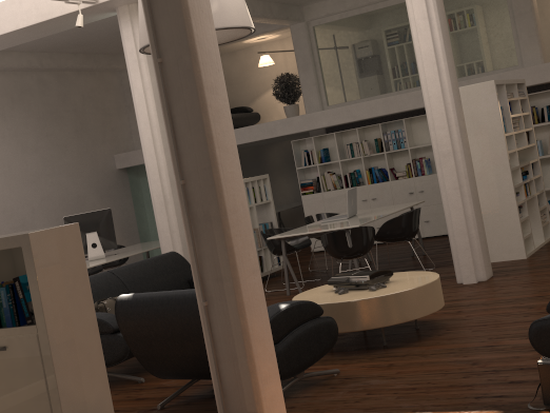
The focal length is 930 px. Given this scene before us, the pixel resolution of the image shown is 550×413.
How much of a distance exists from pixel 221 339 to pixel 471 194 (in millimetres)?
6419

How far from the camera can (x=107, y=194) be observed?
2165 centimetres

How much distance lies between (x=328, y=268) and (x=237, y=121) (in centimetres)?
784

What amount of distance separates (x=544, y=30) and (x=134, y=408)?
1615 cm

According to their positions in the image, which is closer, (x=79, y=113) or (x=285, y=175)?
(x=79, y=113)

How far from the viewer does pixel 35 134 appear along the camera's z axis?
64.8 ft

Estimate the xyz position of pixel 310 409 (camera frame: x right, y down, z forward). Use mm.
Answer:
(292, 1695, 7876)

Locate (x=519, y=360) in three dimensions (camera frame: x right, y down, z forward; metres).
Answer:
(2.12, 1.34, 8.24)

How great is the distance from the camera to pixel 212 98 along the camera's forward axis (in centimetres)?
710

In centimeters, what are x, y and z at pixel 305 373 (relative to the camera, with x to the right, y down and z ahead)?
(27, 152, 855)

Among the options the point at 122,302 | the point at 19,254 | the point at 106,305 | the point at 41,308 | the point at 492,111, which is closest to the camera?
the point at 41,308

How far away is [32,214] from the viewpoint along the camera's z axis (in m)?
19.3

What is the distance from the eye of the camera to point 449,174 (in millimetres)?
12684

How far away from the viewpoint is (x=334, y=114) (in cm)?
1932

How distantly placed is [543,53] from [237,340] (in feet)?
42.8

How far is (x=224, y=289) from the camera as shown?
23.3ft

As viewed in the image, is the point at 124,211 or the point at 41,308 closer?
the point at 41,308

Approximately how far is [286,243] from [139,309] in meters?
6.95

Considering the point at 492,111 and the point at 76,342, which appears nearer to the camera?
the point at 76,342

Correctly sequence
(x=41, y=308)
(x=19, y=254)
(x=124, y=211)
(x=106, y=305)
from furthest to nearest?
1. (x=124, y=211)
2. (x=106, y=305)
3. (x=19, y=254)
4. (x=41, y=308)

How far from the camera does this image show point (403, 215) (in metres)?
14.2

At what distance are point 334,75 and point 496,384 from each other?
13.4m

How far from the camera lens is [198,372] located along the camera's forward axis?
8.43 meters
